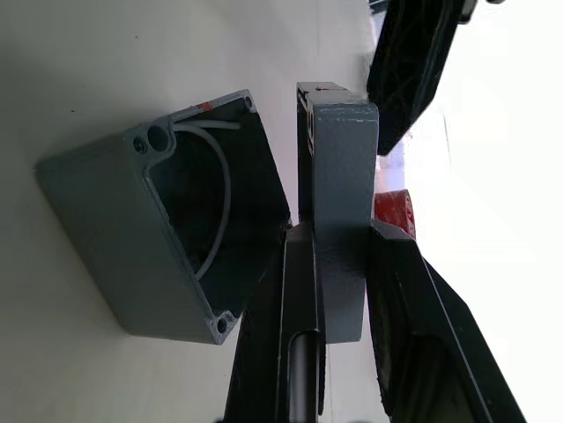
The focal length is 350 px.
[request] What's the distance to pixel (173, 270) from the camera position?
[reply] The camera is 10.4 cm from pixel (173, 270).
[request] Which is further into the scene, pixel (310, 198) or pixel (249, 131)?
[reply] Pixel (249, 131) is deeper.
[request] Range to pixel (409, 281)?
[reply] Estimated at 6.6 cm.
